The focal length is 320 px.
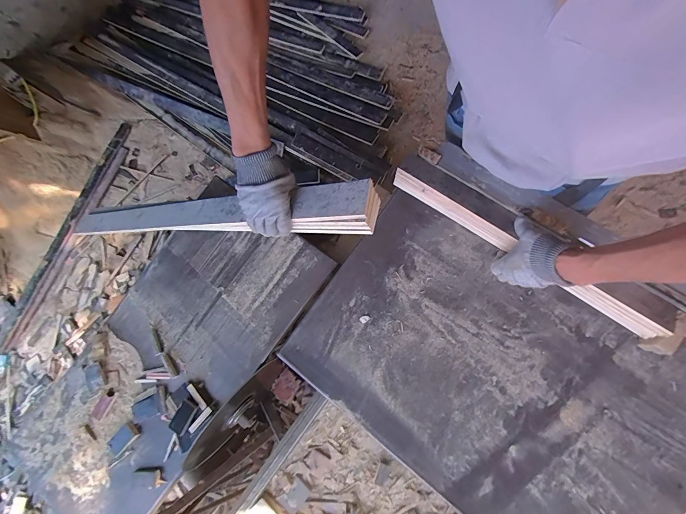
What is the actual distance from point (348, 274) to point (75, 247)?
185.4 centimetres

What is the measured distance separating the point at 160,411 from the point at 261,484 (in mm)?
273

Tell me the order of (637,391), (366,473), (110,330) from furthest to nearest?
(110,330) → (366,473) → (637,391)

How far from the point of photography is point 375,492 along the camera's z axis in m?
0.677

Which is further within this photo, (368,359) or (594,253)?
(368,359)

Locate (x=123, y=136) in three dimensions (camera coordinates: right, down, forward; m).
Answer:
(-1.313, -0.725, 1.927)

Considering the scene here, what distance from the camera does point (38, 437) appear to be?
76.9 cm

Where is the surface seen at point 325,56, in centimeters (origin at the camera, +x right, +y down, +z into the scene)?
(-9.5, -107.7, 172.5)

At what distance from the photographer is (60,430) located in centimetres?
76.0

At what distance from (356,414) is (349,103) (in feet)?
4.721

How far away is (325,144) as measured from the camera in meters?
1.552

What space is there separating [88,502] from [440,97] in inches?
75.42

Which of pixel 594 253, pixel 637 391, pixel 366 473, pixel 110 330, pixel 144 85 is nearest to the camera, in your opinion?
pixel 594 253

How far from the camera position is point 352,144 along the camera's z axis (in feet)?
5.020

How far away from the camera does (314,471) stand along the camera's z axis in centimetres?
69.1

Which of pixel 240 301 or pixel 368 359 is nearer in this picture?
pixel 368 359

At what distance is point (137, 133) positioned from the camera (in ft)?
6.472

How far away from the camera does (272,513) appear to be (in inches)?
27.27

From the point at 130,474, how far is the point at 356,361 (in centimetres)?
56.7

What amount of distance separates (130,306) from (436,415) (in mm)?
750

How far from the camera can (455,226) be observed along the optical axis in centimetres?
68.1

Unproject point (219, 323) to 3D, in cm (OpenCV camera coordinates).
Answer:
(-28.3, 15.4, 73.7)

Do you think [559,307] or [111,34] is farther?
[111,34]
